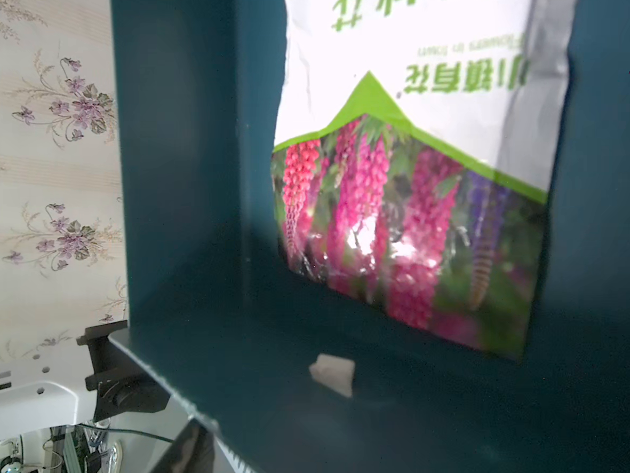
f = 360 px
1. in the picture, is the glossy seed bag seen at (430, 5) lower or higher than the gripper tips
Higher.
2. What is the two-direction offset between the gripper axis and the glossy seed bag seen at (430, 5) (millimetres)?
36mm right, 96mm up.
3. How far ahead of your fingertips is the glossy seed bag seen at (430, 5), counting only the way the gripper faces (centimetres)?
5.1cm.
